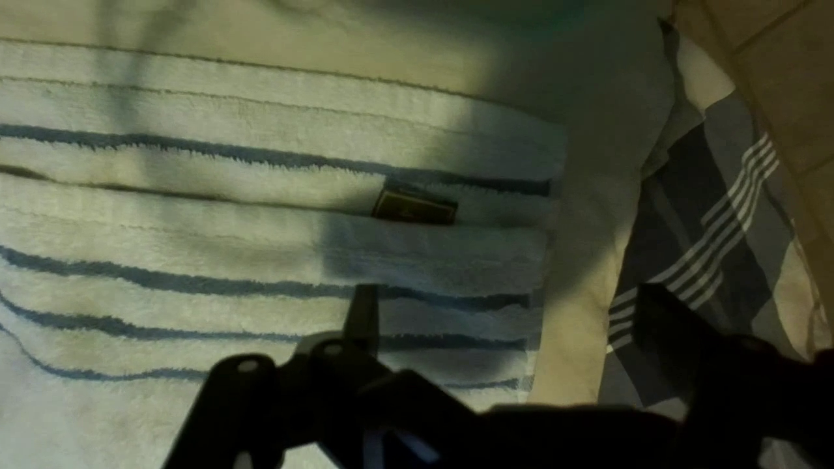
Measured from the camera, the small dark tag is one hundred ninety-nine millimetres away.
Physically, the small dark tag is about thirty-three millimetres in length.
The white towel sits one hundred ninety-six millimetres from the camera.
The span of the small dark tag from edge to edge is fourteen millimetres.
